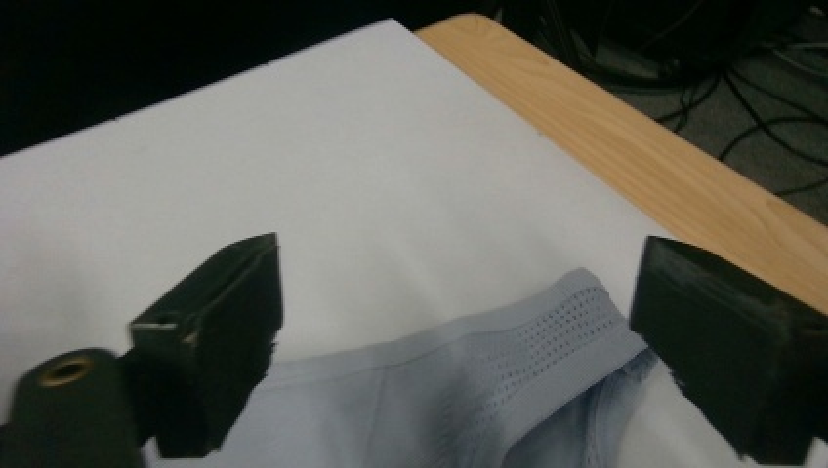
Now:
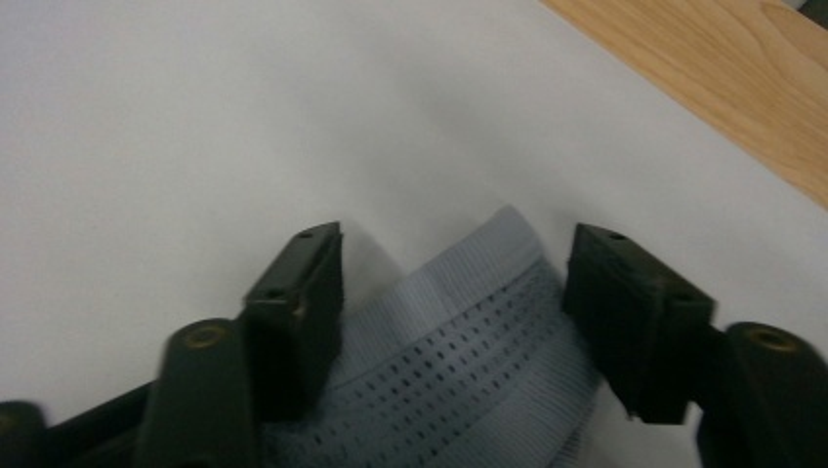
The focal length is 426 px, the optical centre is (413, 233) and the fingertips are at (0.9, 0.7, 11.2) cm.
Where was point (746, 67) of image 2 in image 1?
[754, 237]
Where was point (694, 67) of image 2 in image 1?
[715, 233]
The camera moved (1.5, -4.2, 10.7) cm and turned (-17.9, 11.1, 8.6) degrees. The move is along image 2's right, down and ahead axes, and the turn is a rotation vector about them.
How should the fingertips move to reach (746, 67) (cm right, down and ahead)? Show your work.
Same point in image 1: (754, 237)
Lens distortion: small
With the camera's turn undone = (754, 237) rotated by (17.9, -11.1, -8.6) degrees = (639, 65)
Parallax in x = 639 − 746 = -107 px
Pixels from centre = 639 − 413 = 226 px
Depth = (focal length × move right − pixels from centre × move ahead) ÷ parallax = (426 × 1.5 − 226 × 10.7) ÷ (-107) = (639 − 2418.2) ÷ (-107) = -1779.2 ÷ (-107) = 16.6 cm
Right of the camera ≈ 13.1 cm
Down from the camera ≈ -6.6 cm
Offset = (right, down, depth) − fingertips = (13.1, -6.6, 16.6) − (0.9, 0.7, 11.2) = (12.2, -7.3, 5.4) cm
If I closed now, would that point be between the fingertips? no
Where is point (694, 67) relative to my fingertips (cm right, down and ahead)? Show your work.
Same point in image 1: (715, 233)
Lens distortion: small
With the camera's turn undone = (715, 233) rotated by (17.9, -11.1, -8.6) degrees = (606, 65)
Parallax in x = 606 − 694 = -88 px
Pixels from centre = 606 − 413 = 193 px
Depth = (focal length × move right − pixels from centre × move ahead) ÷ parallax = (426 × 1.5 − 193 × 10.7) ÷ (-88) = (639 − 2065.1) ÷ (-88) = -1426.1 ÷ (-88) = 16.2 cm
Right of the camera = (x − centre x) × depth ÷ focal length = (694 − 413) × 16.2 ÷ 426 = 10.7 cm
Down from the camera = (y − centre y) × depth ÷ focal length = (67 − 233) × 16.2 ÷ 426 = -6.3 cm
Offset = (right, down, depth) − fingertips = (10.7, -6.3, 16.2) − (0.9, 0.7, 11.2) = (9.8, -7.0, 5.0) cm
If I closed now, would that point be between the fingertips? no
